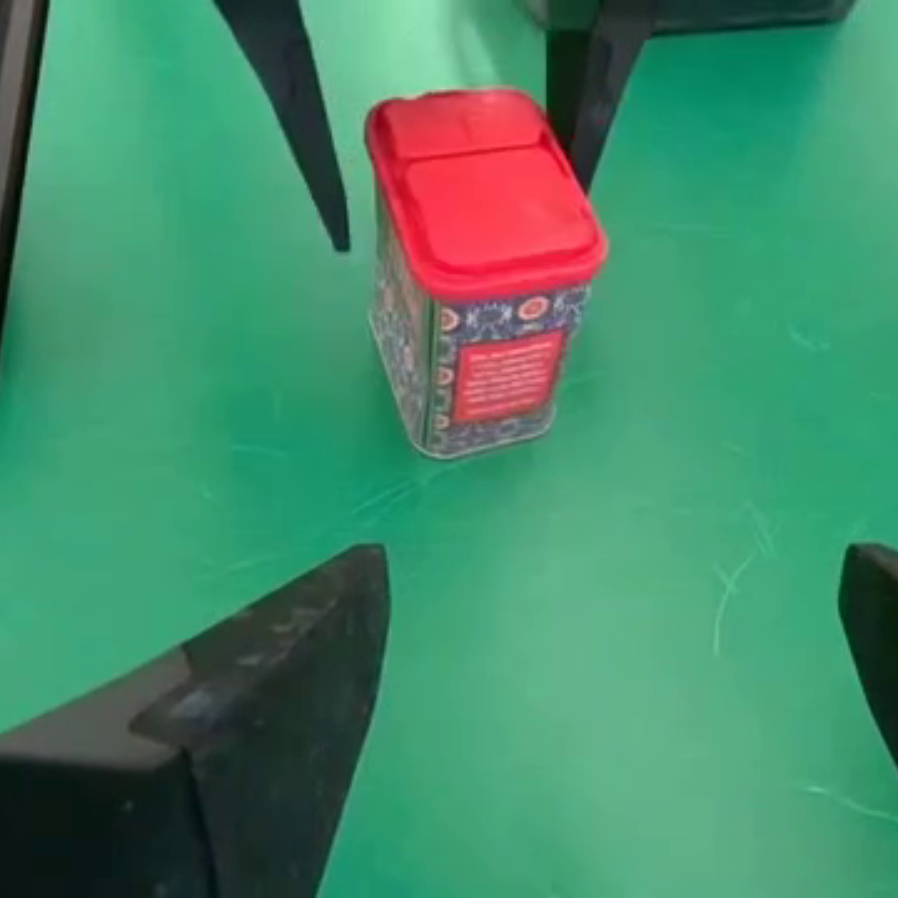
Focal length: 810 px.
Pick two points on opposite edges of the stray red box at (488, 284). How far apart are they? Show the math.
Real span ≈ 9.6 cm
Edges: (483, 90), (493, 444)
Span in the image = √((493 - 483)² + (444 - 90)²) = 354 px
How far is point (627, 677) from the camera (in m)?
0.22
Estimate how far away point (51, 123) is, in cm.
28.8
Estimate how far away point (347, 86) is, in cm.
32.4
